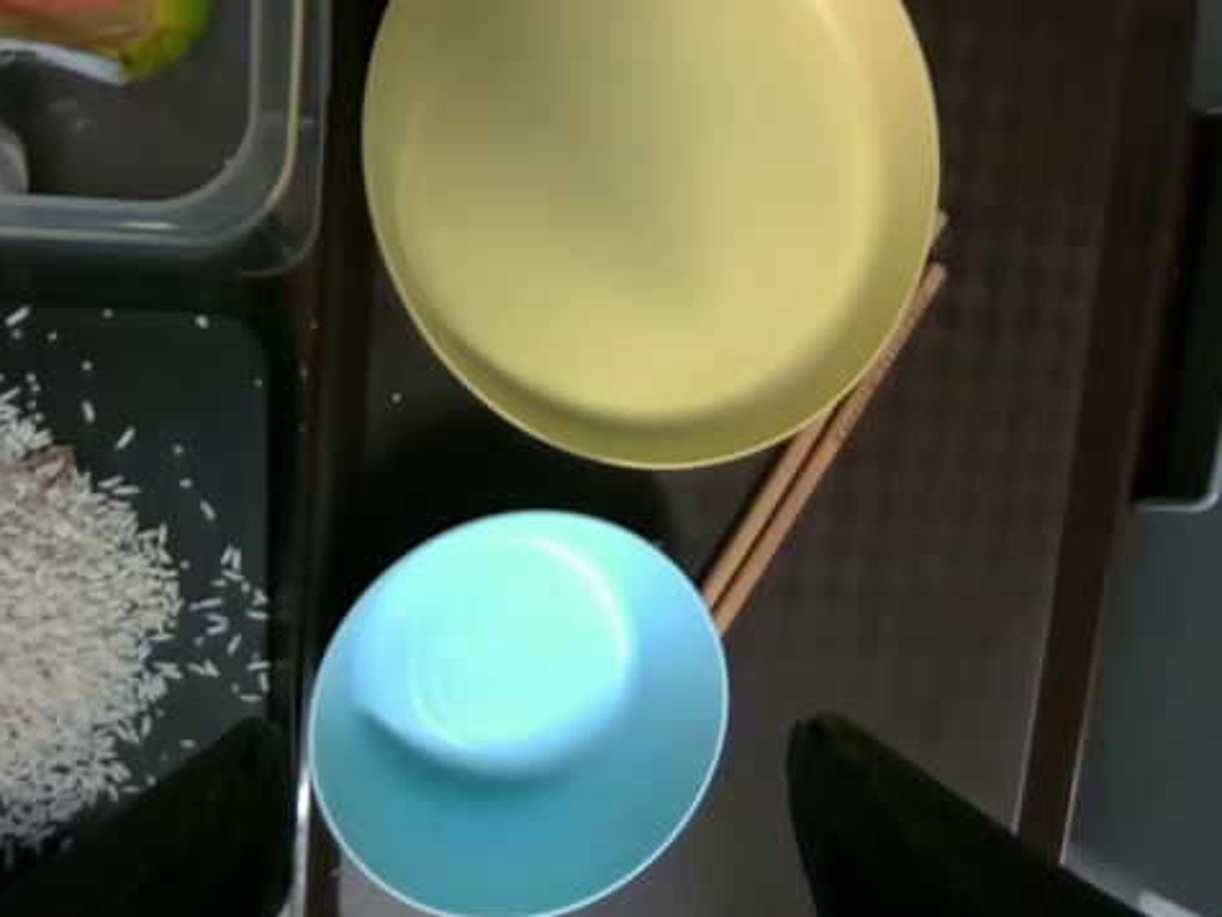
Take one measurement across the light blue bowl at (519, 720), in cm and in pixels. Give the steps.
True span: about 12.0 cm
Opposite edges: (364, 870), (671, 563)
Apparent span = sqrt((671 - 364)^2 + (870 - 563)^2) = 434 px
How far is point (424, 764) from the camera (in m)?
0.270
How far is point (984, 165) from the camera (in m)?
0.298
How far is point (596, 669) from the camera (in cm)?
28.1
